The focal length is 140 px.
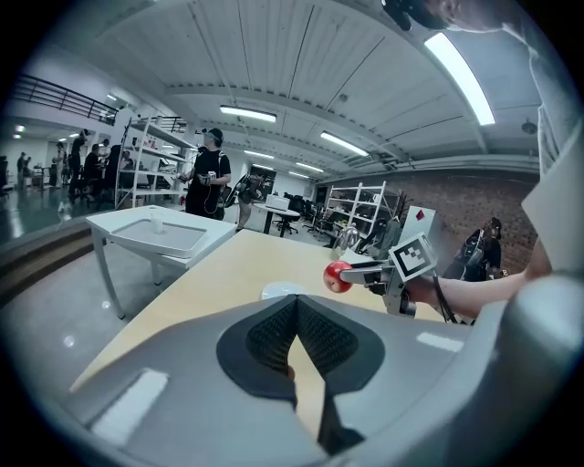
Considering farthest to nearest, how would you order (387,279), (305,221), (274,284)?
(305,221) > (274,284) > (387,279)

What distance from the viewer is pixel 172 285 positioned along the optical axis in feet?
0.93

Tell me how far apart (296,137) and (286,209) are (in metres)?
2.51

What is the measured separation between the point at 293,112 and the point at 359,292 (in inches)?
128.75

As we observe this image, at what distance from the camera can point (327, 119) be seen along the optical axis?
84.42 inches

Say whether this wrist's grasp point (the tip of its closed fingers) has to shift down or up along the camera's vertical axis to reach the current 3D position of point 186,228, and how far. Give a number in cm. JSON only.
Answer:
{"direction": "up", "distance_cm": 5.6}

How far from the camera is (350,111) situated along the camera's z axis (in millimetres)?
1933

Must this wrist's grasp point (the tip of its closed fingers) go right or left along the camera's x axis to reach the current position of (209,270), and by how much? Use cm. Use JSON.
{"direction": "left", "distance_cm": 28.7}

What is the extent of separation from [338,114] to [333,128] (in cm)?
54.4

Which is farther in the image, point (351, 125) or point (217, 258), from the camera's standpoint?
point (351, 125)

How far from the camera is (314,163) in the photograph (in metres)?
5.13

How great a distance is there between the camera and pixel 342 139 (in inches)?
97.99

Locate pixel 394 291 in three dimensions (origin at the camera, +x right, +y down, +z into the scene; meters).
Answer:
(0.184, 0.114, 0.206)

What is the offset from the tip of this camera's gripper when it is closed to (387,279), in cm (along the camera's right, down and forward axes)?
(17.2, 4.5, 11.8)

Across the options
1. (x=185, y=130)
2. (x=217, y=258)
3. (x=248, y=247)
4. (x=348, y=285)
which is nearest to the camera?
(x=348, y=285)

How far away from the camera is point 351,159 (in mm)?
3864

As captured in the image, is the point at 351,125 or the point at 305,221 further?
the point at 305,221

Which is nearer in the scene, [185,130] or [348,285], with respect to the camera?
[348,285]

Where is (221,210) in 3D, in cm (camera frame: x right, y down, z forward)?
(-133.4, -34.6, 235.0)

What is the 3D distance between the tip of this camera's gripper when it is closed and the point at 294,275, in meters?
0.43

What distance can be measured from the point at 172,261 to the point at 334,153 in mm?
4867

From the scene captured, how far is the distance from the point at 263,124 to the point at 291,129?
2.610 ft

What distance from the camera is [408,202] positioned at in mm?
2637

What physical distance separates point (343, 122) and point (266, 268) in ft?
9.76

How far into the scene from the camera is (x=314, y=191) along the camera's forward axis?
571.6cm

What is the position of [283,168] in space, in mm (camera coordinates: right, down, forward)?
(-423, -2447, 5261)

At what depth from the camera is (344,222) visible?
169.27 inches
